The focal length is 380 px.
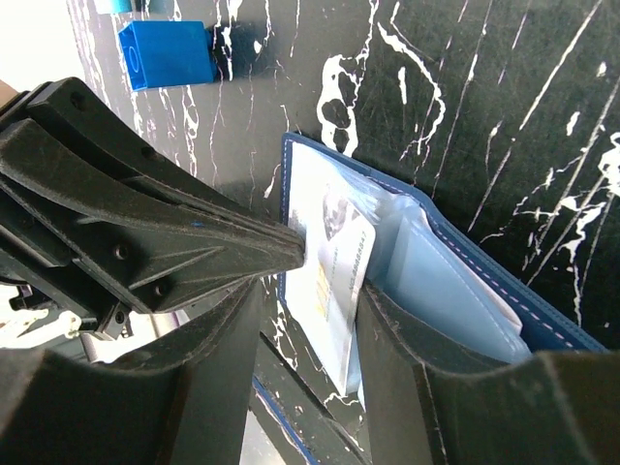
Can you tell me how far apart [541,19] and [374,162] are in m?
0.07

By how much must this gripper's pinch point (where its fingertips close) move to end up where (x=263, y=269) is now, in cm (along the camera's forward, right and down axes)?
(3.1, -2.1, -0.4)

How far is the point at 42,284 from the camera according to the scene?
0.16 meters

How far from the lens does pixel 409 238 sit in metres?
0.12

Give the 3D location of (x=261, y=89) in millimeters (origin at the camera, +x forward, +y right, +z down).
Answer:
(191, -25, -74)

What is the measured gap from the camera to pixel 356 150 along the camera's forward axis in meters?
0.15

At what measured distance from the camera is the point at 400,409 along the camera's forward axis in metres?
0.07

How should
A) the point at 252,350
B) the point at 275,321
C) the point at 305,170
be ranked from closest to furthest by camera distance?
the point at 252,350 < the point at 305,170 < the point at 275,321

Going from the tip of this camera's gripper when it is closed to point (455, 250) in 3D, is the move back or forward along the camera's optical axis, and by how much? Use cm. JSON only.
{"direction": "back", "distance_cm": 3.5}

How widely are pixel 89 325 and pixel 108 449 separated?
153mm

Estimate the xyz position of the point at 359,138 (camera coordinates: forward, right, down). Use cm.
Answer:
(14.6, 1.9, -3.8)

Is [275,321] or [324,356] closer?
[324,356]

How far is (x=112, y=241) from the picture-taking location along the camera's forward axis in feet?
0.54

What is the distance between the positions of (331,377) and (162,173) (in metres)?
0.12

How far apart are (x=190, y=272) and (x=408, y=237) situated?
11.2 cm

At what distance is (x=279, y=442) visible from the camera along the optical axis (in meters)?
0.34

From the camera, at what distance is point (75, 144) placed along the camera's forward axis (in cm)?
14.9

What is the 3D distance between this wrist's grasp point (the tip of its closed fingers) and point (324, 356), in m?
0.05

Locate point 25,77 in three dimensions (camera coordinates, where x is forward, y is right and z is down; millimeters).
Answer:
(547, -415, -231)

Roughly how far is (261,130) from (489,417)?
0.600 ft

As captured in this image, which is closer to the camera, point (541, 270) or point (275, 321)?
point (541, 270)

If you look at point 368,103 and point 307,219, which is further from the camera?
point 307,219

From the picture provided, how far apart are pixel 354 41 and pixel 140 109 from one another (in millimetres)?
304

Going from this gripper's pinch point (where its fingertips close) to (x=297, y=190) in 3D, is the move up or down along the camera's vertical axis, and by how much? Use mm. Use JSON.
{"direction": "up", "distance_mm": 41}

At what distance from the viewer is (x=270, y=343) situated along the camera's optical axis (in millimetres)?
296

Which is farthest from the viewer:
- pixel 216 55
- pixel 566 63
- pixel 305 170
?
pixel 216 55

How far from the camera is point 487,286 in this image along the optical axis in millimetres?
105
